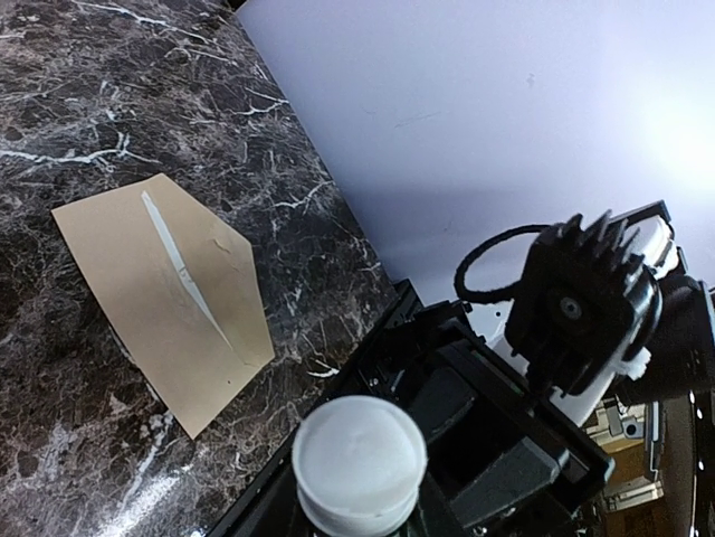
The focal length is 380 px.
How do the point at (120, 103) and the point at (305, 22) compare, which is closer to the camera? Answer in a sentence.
Of the point at (120, 103) and the point at (305, 22), the camera is closer to the point at (120, 103).
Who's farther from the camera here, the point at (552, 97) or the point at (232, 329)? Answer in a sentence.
Of the point at (552, 97) and the point at (232, 329), the camera is farther from the point at (552, 97).
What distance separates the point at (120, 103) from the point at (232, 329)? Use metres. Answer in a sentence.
As the crow flies, the point at (120, 103) to the point at (232, 329) is 0.273 metres.
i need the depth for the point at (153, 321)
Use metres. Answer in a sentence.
The point at (153, 321) appears at a camera distance of 0.288 metres.
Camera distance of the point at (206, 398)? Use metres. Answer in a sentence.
Along the camera's viewing axis, the point at (206, 398) is 0.300 metres out.
